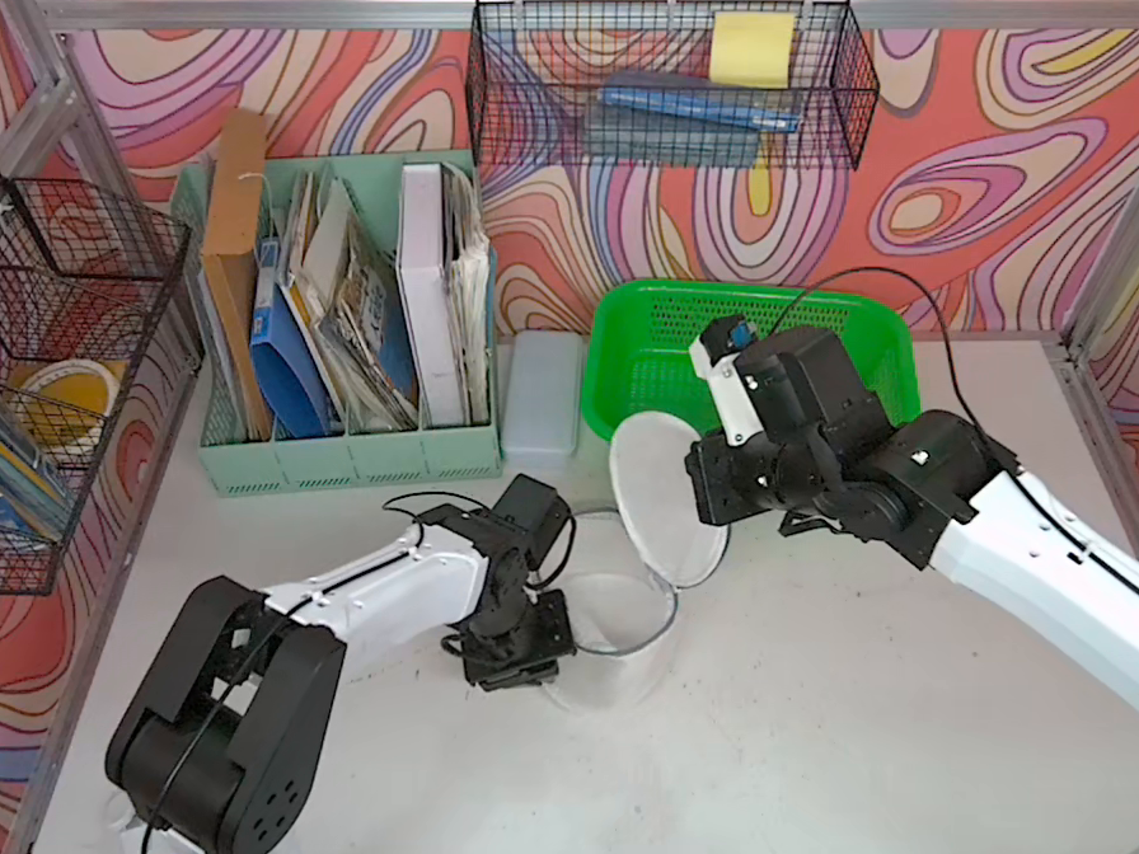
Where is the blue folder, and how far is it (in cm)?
(298, 395), 97.3 cm
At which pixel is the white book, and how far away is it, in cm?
(440, 254), 94.0 cm
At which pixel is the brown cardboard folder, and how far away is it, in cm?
(234, 167), 90.8 cm
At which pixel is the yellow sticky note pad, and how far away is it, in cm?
(745, 51), 90.6 cm
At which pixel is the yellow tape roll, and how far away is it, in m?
(66, 407), 0.714 m
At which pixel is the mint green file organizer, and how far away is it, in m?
(379, 311), 1.045 m
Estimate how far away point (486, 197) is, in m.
1.104
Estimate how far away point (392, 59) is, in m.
0.972
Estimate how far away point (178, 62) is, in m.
0.969
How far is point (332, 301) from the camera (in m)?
0.953
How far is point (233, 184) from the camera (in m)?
0.901
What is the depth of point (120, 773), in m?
0.491
